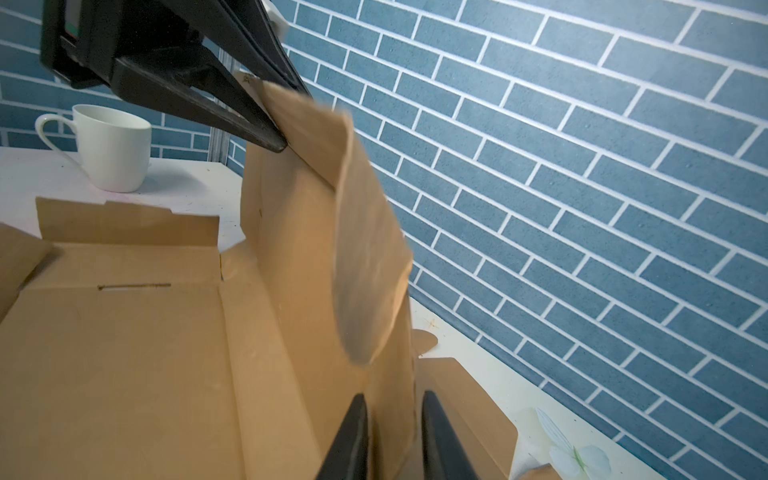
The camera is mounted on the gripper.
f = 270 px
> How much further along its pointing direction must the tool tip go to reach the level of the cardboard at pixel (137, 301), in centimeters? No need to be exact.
15 cm
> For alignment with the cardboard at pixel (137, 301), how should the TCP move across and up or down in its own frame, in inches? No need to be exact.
10 in left and 3 in down
